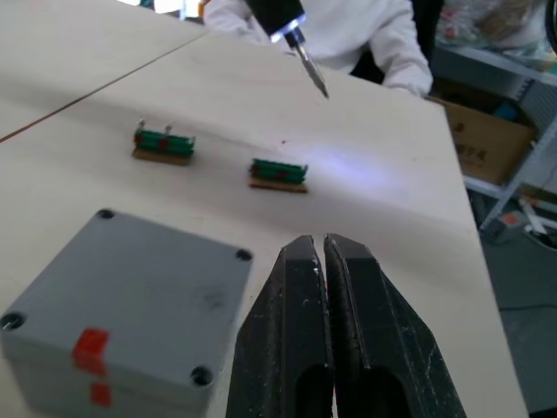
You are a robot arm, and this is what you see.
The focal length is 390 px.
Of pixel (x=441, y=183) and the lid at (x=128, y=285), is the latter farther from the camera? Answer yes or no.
No

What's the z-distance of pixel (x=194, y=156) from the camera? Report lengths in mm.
Roughly 333 mm

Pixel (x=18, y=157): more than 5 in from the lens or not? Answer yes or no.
Yes

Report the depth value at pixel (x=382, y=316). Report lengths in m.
Roughly 0.066 m

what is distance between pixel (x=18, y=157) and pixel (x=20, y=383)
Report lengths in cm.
Roughly 18.6 cm

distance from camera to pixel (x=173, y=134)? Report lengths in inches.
Roughly 12.6 in

